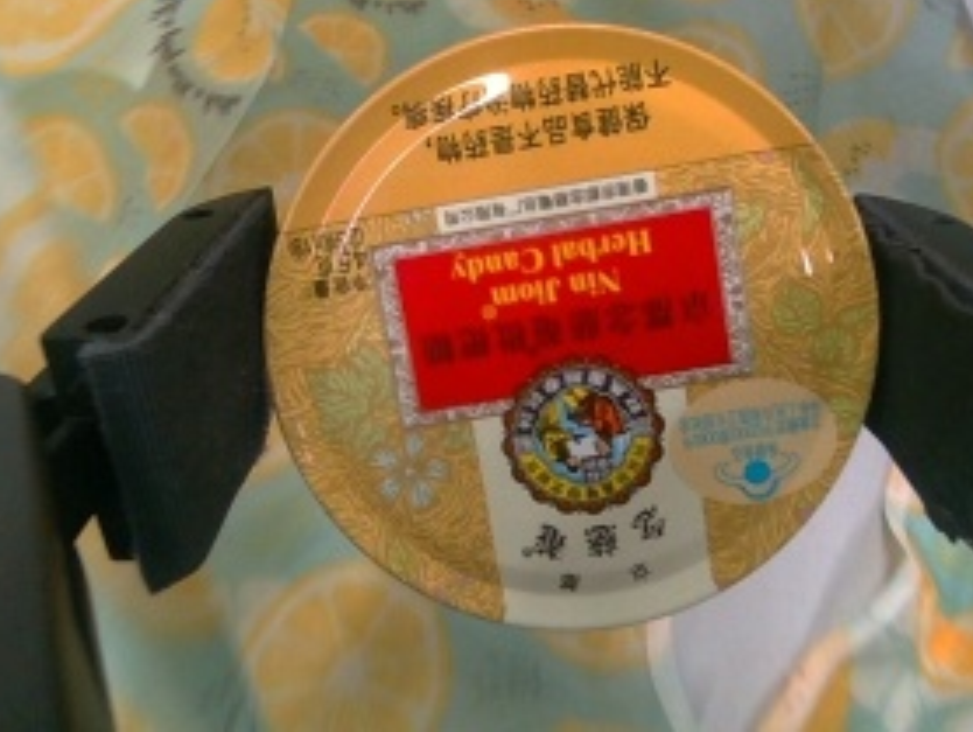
[request] please estimate depth for the printed cloth seen at (68, 61)
1: 17.8 inches
2: 9.0 inches
[reply] 2
[request] Estimate the round gold candy tin seen at (572, 302)'s real width, not how big it looks in the image.
1: 5.3 inches
2: 3.6 inches
3: 2.4 inches
4: 7.8 inches
[reply] 3
